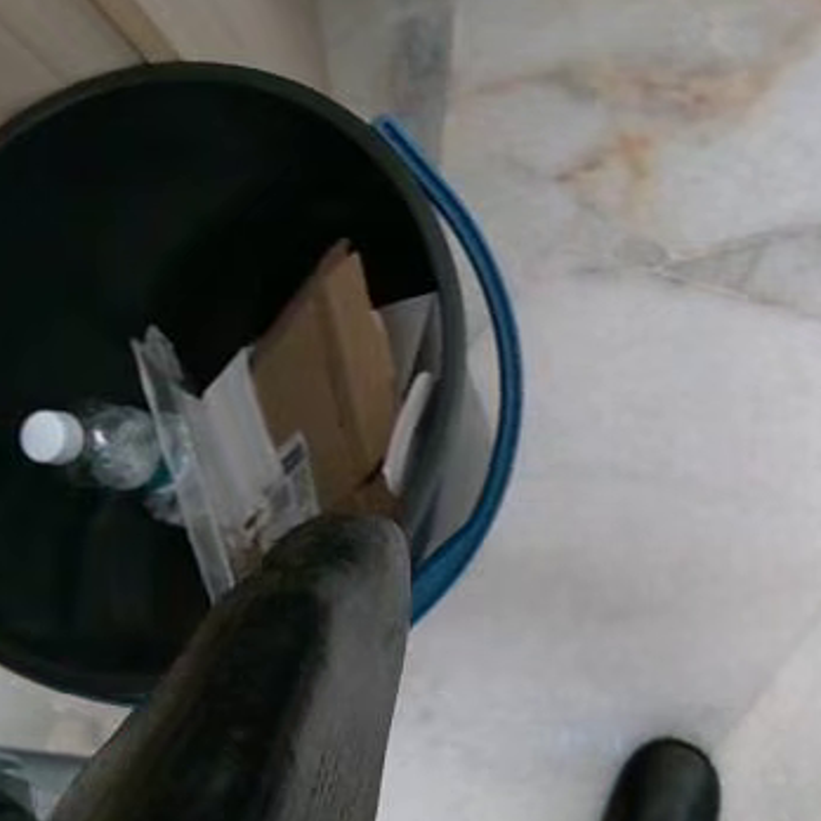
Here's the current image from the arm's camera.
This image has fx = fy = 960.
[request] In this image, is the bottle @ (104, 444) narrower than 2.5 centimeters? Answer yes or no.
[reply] no
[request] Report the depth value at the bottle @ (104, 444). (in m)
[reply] 0.540
